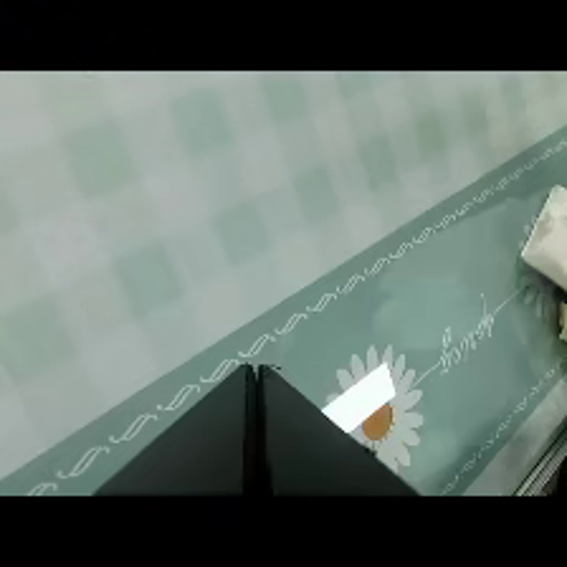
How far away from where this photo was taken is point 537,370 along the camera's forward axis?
0.664m

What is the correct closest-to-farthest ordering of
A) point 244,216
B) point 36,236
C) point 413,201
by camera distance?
point 36,236 → point 244,216 → point 413,201

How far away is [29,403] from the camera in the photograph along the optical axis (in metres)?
0.335

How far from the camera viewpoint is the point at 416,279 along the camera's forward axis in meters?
0.540

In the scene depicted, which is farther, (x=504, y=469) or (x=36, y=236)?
(x=504, y=469)

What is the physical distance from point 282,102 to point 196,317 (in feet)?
0.571

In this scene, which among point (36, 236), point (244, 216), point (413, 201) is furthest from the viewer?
point (413, 201)

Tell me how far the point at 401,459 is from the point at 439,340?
0.375ft

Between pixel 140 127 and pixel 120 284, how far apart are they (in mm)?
99

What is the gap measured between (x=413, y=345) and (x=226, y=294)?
0.203 meters

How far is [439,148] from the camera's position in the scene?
22.13 inches

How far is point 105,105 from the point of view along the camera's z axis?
1.198 feet

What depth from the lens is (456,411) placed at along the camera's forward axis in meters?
0.573

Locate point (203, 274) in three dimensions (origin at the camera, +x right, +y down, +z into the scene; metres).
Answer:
(-0.040, -0.012, 0.406)

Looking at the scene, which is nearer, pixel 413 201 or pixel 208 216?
pixel 208 216

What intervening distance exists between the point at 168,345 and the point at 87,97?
158mm

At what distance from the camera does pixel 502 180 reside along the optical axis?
0.626 m

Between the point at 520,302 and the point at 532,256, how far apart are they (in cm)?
5.0

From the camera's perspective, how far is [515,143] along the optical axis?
2.103 ft

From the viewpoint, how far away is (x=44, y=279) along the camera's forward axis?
13.44 inches

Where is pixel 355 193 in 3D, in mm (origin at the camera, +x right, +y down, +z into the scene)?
(74, -81, 494)

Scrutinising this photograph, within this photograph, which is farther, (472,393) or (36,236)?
(472,393)

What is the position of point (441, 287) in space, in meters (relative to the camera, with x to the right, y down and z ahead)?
(0.164, -0.006, 0.561)
